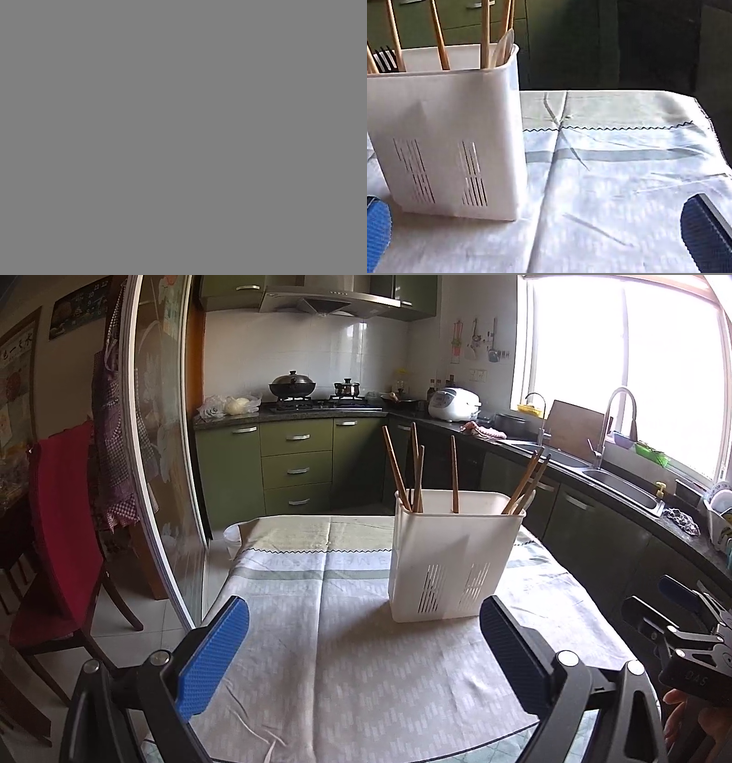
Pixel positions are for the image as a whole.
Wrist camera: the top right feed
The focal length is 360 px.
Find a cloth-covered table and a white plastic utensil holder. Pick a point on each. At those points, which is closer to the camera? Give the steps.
Cloth-covered table: pixel (593, 272), depth ≈ 26.7 cm
White plastic utensil holder: pixel (450, 133), depth ≈ 29.5 cm
Compare the depths: 26.7 < 29.5
Answer: cloth-covered table
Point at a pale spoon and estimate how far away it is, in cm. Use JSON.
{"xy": [502, 49], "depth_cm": 26.9}
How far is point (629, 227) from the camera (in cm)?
30.7
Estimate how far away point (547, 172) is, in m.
0.393
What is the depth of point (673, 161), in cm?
38.9
